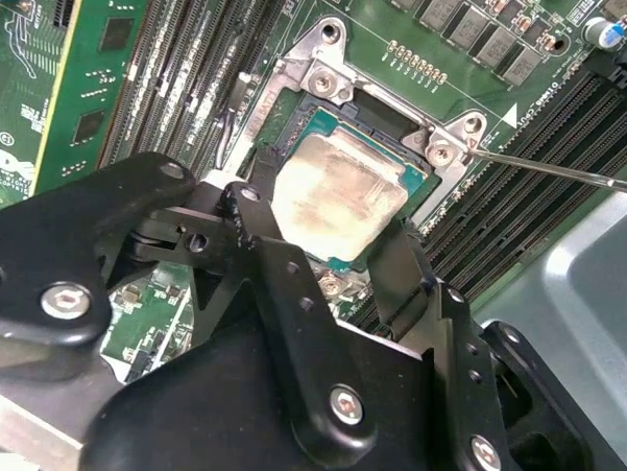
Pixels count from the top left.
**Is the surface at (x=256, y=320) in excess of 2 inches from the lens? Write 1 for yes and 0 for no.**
1

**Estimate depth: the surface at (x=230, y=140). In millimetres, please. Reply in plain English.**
In camera coordinates, the surface at (x=230, y=140) has a depth of 142 millimetres.

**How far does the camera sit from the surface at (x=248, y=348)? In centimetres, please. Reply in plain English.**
Seen from the camera, the surface at (x=248, y=348) lies at a depth of 7.1 centimetres.

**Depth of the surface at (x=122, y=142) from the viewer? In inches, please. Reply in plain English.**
From the lens, the surface at (x=122, y=142) is about 5.5 inches away.

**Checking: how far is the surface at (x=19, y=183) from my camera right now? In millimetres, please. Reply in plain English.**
The distance from the camera to the surface at (x=19, y=183) is 154 millimetres.

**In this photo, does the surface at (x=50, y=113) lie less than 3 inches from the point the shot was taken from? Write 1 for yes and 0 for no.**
0

